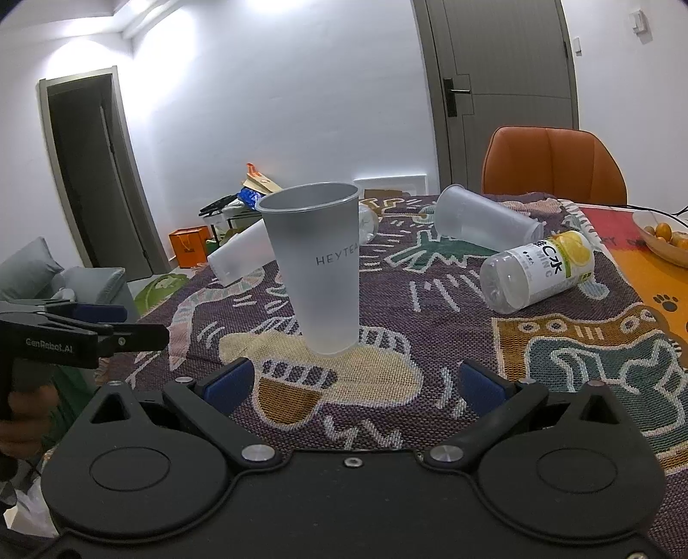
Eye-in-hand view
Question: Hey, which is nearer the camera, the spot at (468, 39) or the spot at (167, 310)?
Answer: the spot at (167, 310)

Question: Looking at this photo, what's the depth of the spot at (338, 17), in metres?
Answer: 1.39 m

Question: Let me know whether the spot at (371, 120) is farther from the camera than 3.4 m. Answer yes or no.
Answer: no

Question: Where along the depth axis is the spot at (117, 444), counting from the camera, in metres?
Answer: 0.05 m

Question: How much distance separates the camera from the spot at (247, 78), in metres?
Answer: 1.72 m

